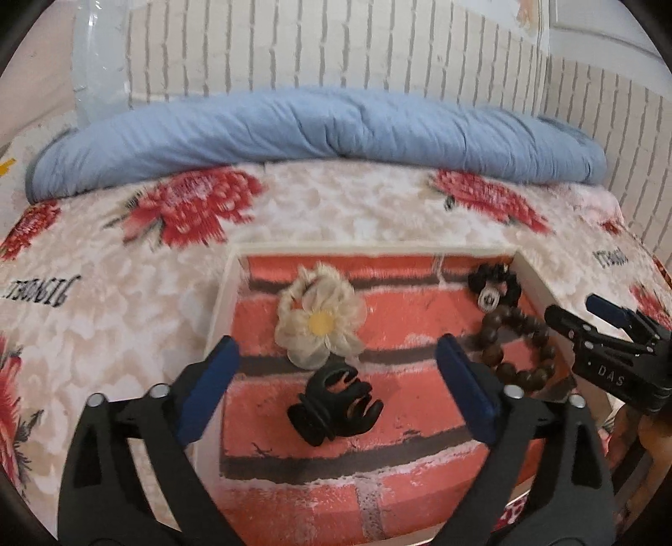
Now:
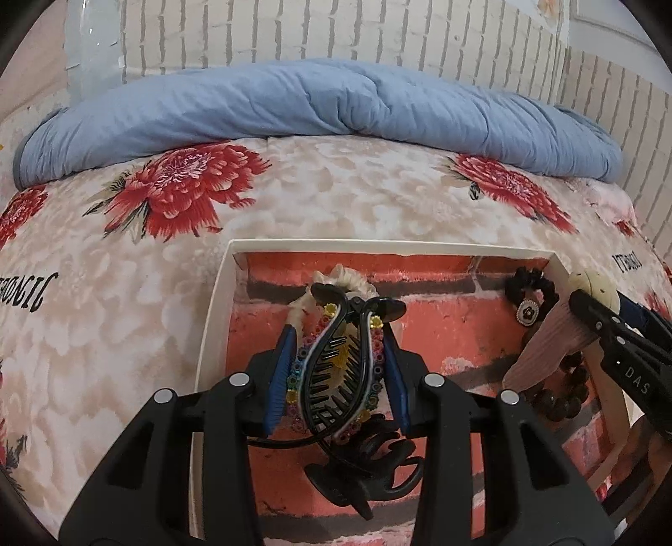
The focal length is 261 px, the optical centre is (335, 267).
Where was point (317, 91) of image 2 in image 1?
[307, 119]
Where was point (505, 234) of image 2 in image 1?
[474, 237]
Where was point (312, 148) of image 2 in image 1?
[303, 171]
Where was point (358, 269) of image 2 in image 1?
[336, 268]
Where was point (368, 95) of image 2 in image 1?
[353, 121]
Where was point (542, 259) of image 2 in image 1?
[507, 256]
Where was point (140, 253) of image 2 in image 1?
[158, 259]
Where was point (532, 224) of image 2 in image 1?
[503, 227]
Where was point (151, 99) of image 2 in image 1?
[159, 126]
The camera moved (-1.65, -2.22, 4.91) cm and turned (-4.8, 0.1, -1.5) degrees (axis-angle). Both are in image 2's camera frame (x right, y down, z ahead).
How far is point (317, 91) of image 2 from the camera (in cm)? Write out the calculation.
In image 1: (307, 119)
Lens distortion: too large to triangulate
Estimated depth: about 37.4 cm
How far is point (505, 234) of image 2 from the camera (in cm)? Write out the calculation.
In image 1: (474, 237)
Lens distortion: too large to triangulate
Estimated depth: about 26.9 cm
